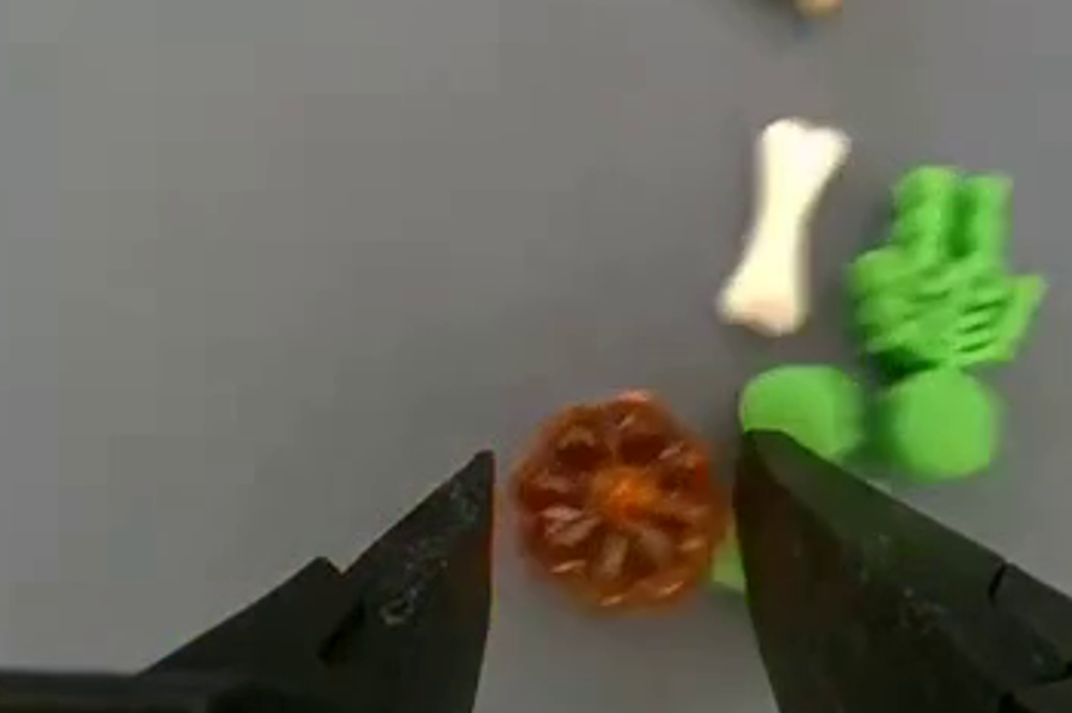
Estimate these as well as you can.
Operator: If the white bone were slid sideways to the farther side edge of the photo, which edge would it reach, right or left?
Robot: left
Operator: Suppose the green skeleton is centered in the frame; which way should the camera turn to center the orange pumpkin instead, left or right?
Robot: left
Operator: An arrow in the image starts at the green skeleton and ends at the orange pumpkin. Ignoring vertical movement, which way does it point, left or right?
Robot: left
